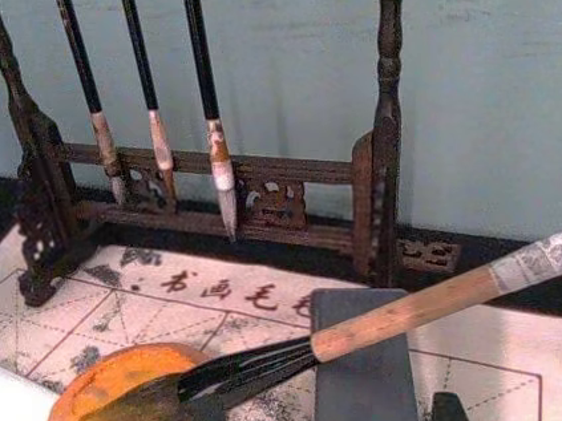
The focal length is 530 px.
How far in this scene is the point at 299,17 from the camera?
1.296 feet

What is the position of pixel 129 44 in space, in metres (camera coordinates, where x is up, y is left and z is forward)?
(0.143, 0.130, 0.467)

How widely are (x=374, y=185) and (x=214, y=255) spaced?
0.17 metres

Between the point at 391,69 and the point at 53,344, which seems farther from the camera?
the point at 53,344

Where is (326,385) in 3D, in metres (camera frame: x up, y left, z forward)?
(-0.077, -0.020, 0.223)

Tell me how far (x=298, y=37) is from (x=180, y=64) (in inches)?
4.42

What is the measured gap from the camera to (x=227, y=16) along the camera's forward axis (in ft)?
1.37

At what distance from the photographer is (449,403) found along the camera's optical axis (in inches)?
5.92

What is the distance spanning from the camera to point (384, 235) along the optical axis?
30.7cm

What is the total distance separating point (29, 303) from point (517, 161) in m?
0.38

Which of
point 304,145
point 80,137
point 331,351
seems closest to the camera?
point 331,351

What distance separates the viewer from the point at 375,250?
0.967ft

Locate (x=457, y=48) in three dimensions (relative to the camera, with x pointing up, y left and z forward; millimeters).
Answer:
(111, -122, 361)

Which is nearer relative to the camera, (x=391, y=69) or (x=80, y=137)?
(x=391, y=69)

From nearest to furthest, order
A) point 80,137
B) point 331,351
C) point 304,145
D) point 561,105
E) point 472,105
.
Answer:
1. point 331,351
2. point 561,105
3. point 472,105
4. point 304,145
5. point 80,137

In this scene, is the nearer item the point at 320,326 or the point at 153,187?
the point at 320,326

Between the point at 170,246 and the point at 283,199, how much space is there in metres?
0.15

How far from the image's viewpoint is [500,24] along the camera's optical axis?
34.3 cm

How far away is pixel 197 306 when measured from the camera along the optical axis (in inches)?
14.82

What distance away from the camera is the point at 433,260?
388mm

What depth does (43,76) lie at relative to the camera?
1.714ft

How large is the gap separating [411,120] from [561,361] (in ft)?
0.66

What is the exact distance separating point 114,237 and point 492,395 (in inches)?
13.18
